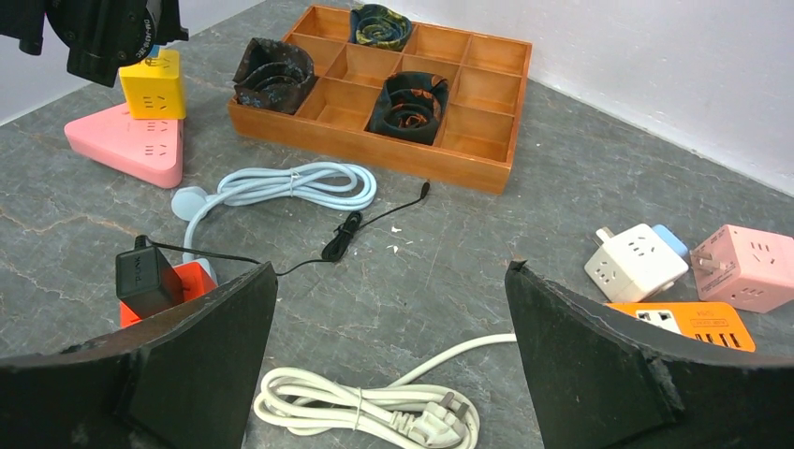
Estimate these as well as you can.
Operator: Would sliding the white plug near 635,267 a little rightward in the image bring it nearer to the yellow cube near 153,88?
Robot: no
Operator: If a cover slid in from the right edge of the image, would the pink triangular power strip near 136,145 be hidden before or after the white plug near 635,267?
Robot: after
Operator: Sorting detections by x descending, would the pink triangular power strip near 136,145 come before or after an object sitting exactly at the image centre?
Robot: after
